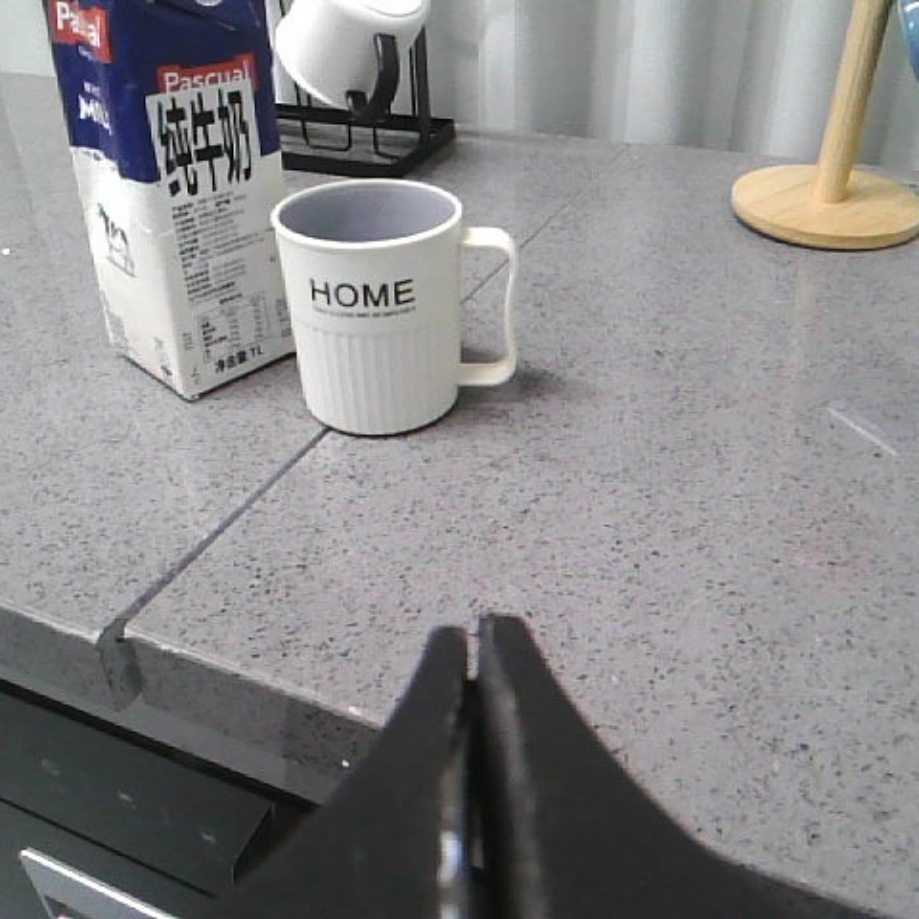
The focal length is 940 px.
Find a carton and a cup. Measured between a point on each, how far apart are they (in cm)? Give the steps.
Carton: at (165, 81), depth ≈ 38.7 cm
Cup: at (370, 247), depth ≈ 38.3 cm
Offset across the image ≈ 10.8 cm
Depth offset = 38.7 − 38.3 = 0.4 cm
Straight-line distance = √(offset across the image² + depth offset²) = √(10.8² + 0.4²) = 10.8 cm
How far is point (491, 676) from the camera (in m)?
0.098
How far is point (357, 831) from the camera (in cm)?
7.1
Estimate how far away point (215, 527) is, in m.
0.388
